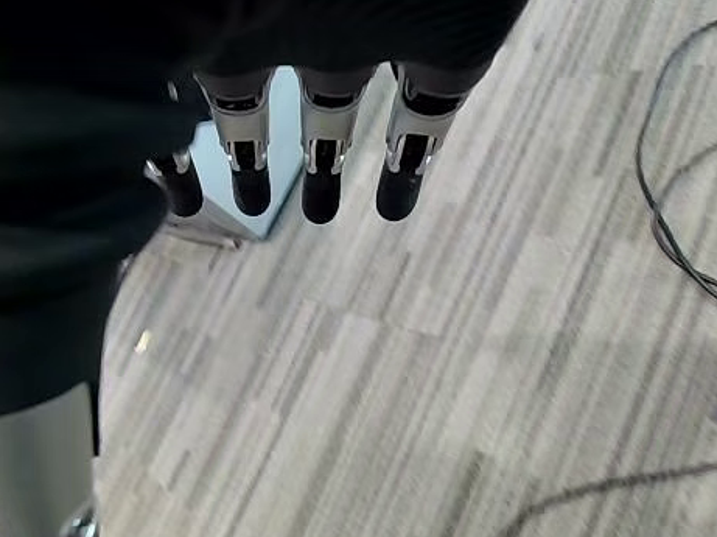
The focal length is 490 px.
1. Can you tell me whether point [650, 170] or point [174, 357] is closer to the camera?
point [650, 170]
2. If you measured straight from point [184, 294] to point [174, 357] with a ruler, what would you get in centimetres? Digits only.
15.0
3. Camera distance of point [364, 293] in centimetres? Digits only.
83.2
4. So how far away from us is point [416, 249] in this picture in centimetres? Digits only.
82.2
5. How far is point [501, 357] located from point [442, 517] in centimetres? Digits only.
22.1
6. How far into the scene is point [442, 517], counting from the camera in centimetres? Digits only.
61.2
